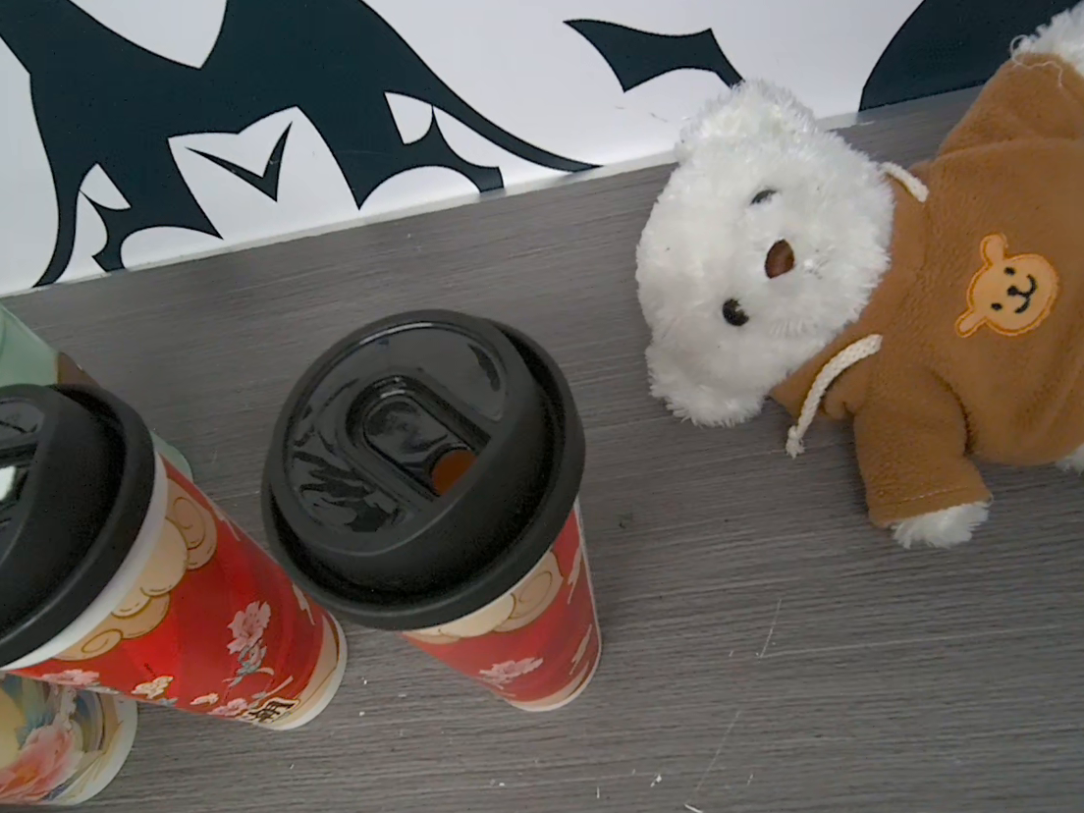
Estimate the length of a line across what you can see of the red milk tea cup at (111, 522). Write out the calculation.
True span ≈ 8.4 cm
Edge pixels: (85, 686), (130, 409)
Span in the image = √((130 - 85)² + (686 - 409)²) = 281 px
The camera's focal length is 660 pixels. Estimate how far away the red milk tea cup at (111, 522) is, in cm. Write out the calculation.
Depth = focal length · true span / span in the image = 660 · 8.4 / 281 = 19.7 cm
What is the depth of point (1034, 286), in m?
0.264
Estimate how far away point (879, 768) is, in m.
0.266
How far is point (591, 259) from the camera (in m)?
0.444
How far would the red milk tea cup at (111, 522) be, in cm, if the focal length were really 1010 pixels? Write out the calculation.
Depth = focal length · true span / span in the image = 1010 · 8.4 / 281 = 30.2 cm
